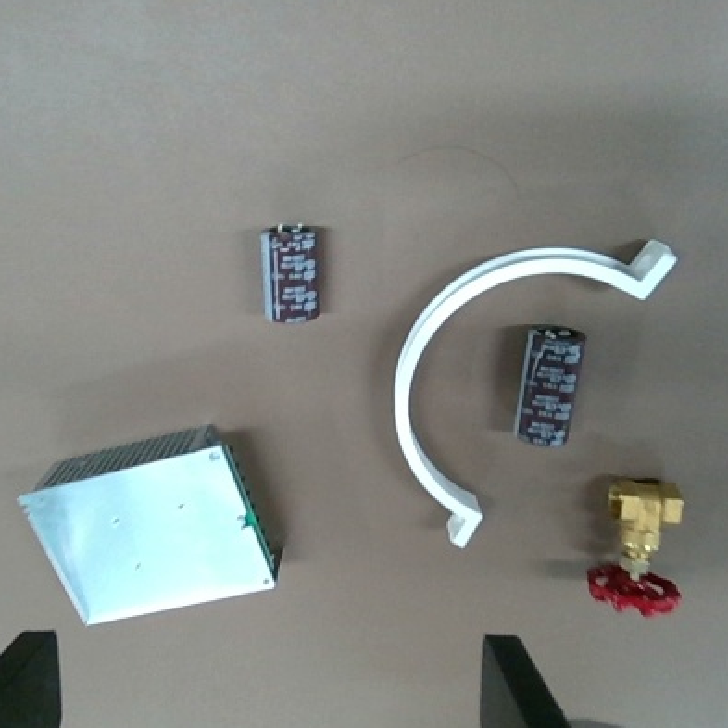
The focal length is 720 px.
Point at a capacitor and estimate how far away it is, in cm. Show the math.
Position in the image: (554, 349)
Edge pixels: (538, 445), (558, 327)
Size in the image = sqrt((558 - 538)^2 + (445 - 327)^2) = 120 px
Real size: about 6.5 cm
Depth = focal length * real size / size in the image = 720 * 6.5 / 120 = 39.0 cm
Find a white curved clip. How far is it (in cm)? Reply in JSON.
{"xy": [636, 278], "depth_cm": 35.8}
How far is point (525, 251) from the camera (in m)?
0.378
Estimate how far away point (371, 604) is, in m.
0.477
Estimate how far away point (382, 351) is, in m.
0.408
